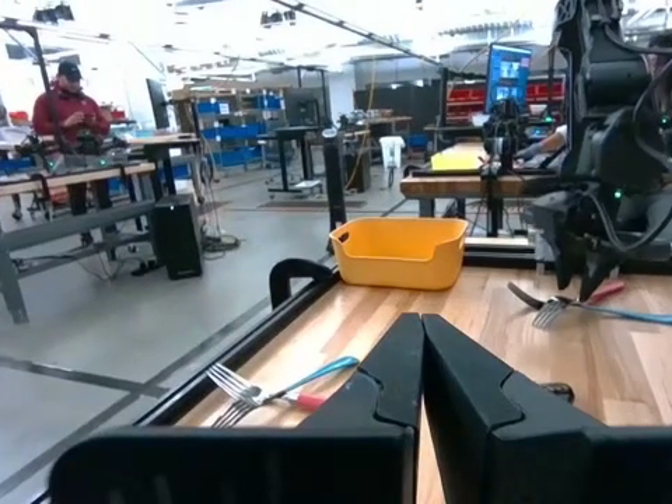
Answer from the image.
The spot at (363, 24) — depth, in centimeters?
540.6

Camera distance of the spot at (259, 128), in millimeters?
6108

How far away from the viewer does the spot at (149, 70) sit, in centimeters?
525.7

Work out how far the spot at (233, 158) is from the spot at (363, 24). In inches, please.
99.2

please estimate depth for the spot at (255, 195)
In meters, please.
6.448

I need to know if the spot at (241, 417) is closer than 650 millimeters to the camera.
yes

